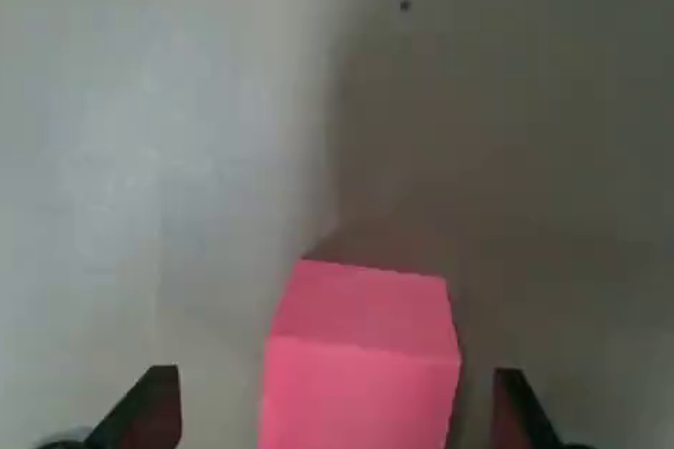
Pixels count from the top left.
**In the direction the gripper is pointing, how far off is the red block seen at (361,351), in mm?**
~11 mm.

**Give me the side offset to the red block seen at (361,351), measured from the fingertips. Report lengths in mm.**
Right 6 mm.

